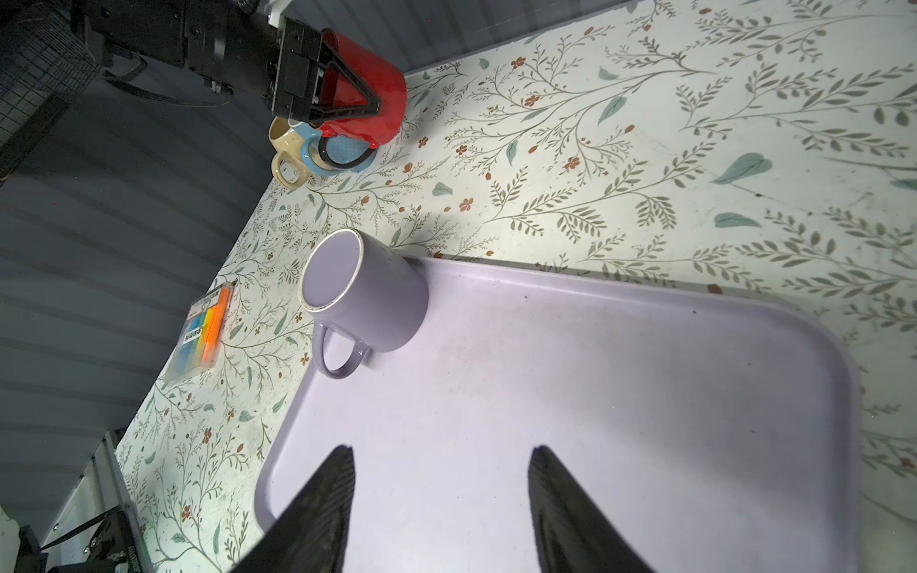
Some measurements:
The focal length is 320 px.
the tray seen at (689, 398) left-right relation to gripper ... Right
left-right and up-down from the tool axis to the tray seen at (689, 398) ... 14.2 centimetres to the right / 5.1 centimetres down
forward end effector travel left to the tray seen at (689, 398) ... 7.0 centimetres
